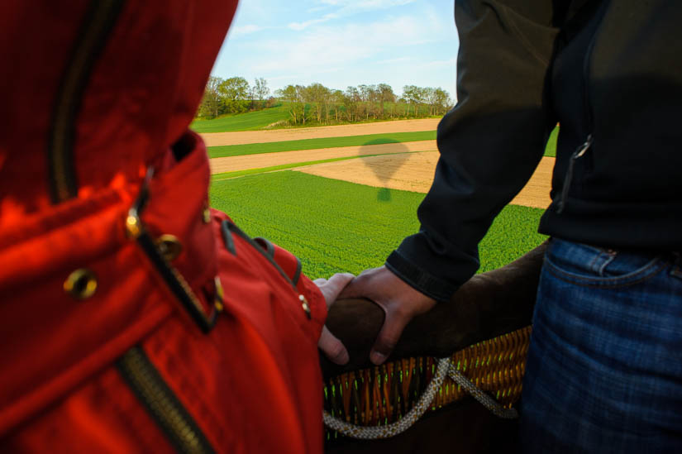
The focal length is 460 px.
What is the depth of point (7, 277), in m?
0.272
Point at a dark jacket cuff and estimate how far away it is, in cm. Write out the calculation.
Position in the image: (420, 279)
Edges: (386, 259), (450, 297)
Size in pixels = √((450 - 386)² + (297 - 259)²) = 74 px
Actual size ≈ 8.5 cm
Depth = focal length × actual size / size in pixels = 460 × 8.5 / 74 = 52.8 cm
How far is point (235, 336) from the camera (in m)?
0.326
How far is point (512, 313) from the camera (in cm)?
57.7
